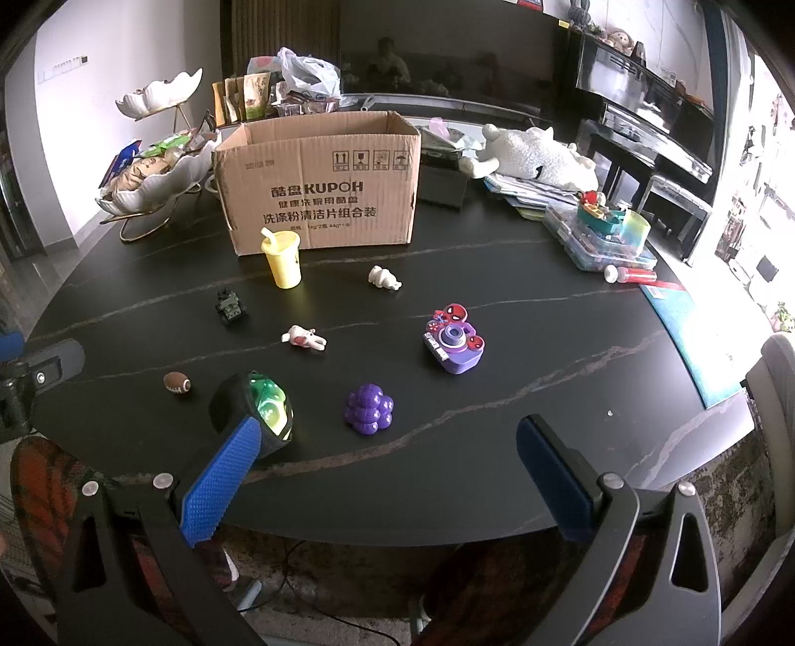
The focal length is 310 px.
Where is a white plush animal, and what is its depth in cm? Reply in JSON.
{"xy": [537, 154], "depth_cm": 47.4}
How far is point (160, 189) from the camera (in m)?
0.346
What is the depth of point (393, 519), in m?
0.183
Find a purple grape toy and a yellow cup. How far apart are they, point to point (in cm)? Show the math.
Purple grape toy: pixel (370, 409), depth ~ 21.7 cm
Yellow cup: pixel (281, 259), depth ~ 29.3 cm
Offset across the image ~ 16.1 cm
Depth offset = 29.3 - 21.7 = 7.6 cm
Distance = sqrt(offset across the image**2 + depth offset**2) = sqrt(16.1**2 + 7.6**2) = 17.8 cm
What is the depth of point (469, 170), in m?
0.484
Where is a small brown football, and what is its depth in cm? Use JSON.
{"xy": [178, 382], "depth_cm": 22.3}
